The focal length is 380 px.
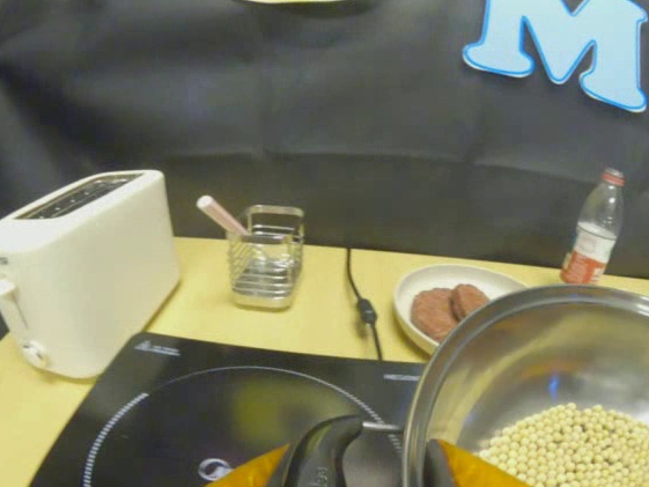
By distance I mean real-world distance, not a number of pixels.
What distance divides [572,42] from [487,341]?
0.62m

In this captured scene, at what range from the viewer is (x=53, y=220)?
27.9cm

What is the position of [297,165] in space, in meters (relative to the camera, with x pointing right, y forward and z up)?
(-0.043, 0.569, 0.139)

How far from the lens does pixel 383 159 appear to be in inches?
21.97

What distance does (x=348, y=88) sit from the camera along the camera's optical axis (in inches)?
20.28

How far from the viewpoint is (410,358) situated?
0.37 m

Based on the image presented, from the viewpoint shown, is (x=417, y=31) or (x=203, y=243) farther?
(x=203, y=243)

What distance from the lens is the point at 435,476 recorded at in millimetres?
94

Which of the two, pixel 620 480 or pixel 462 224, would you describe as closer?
pixel 620 480

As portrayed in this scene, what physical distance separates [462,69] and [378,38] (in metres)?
0.14

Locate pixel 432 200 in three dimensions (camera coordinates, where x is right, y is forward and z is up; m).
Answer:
(0.173, 0.579, 0.082)

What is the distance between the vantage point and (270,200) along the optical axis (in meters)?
0.59

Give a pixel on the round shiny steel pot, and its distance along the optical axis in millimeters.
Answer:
(597, 352), 199 millimeters

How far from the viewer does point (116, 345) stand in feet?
1.12

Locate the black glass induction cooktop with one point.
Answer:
(170,421)

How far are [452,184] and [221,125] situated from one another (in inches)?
15.02

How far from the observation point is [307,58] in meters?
0.50

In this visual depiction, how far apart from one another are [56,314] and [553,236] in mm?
735
